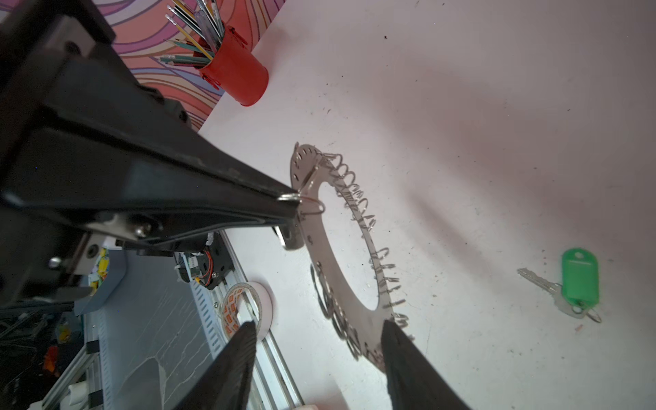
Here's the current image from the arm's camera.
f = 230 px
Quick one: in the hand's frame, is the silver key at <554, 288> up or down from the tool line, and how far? Down by 7.6 centimeters
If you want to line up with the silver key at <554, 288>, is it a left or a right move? Right
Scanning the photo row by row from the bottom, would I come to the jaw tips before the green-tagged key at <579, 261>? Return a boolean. True
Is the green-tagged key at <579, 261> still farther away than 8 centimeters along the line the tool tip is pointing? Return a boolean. True
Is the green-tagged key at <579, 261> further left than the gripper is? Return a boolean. False
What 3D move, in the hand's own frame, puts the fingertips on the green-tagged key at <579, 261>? Right by 24.3 centimeters, then down by 5.1 centimeters, then forward by 10.8 centimeters
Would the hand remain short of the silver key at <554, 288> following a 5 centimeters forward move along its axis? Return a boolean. True
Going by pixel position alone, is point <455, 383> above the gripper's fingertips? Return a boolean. False
